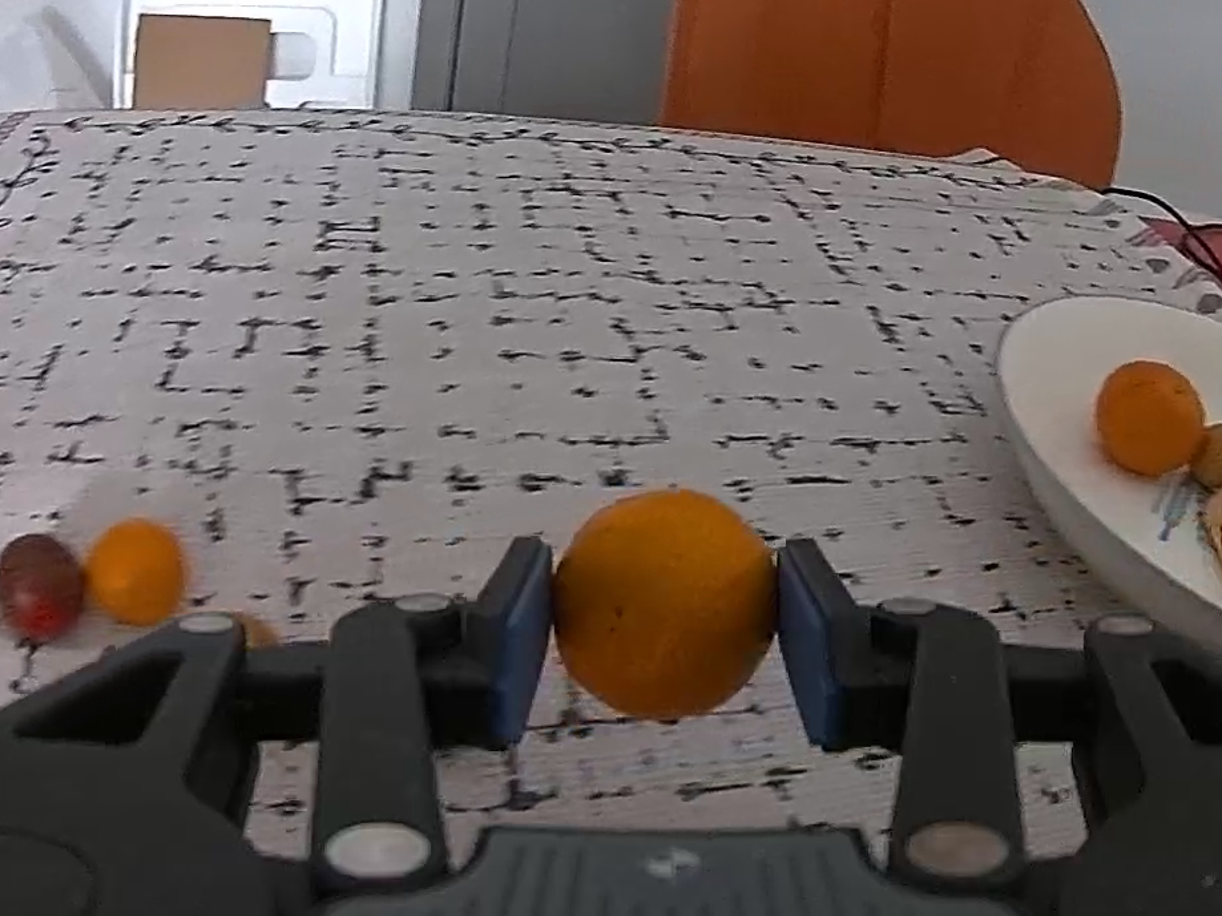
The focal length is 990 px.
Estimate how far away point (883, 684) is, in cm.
9.9
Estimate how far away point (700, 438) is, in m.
0.315
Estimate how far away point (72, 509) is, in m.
0.228
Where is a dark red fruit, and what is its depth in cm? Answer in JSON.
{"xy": [40, 581], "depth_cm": 19.0}
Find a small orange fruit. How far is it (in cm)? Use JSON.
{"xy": [1148, 414], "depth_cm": 32.2}
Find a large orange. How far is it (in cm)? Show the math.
Location: (668, 581)
Opposite edges: (664, 491), (664, 718)
Size in pixels = 718 − 491 = 227 px
True size ≈ 3.3 cm
Distance = focal length × true size ÷ size in pixels = 990 × 3.3 ÷ 227 = 14.4 cm
